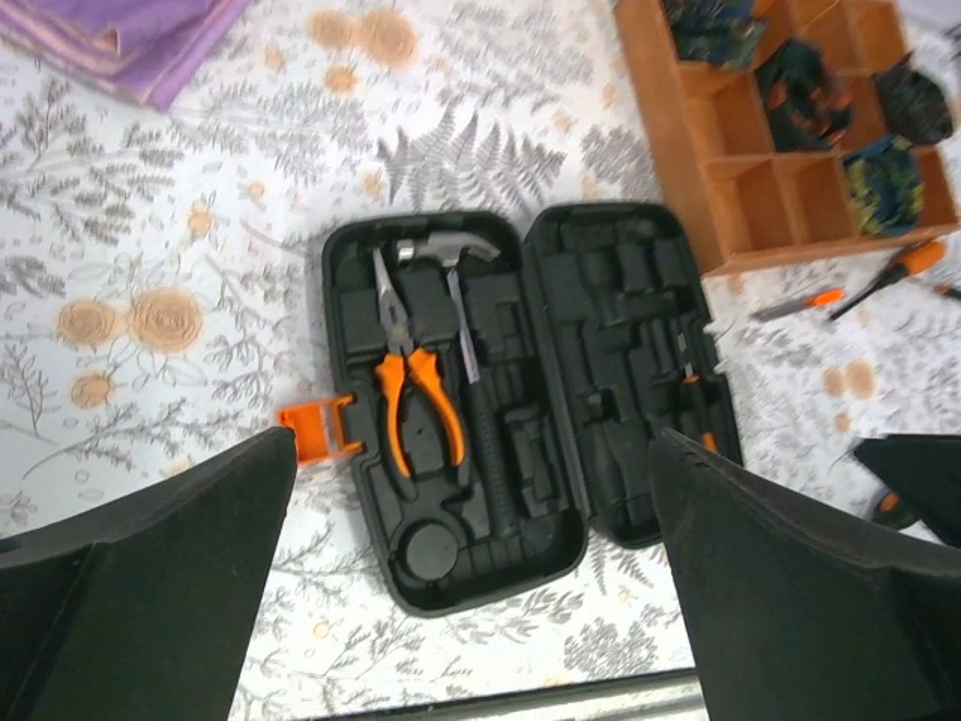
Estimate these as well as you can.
<question>Between the orange latch and the image centre, which has the smaller pixel x-coordinate, the object or the centre?</question>
<answer>The object.</answer>
<question>To push the orange latch toward the gripper, which side of it should your hand go on, right or left, as seen from the camera?</question>
<answer>Left.</answer>
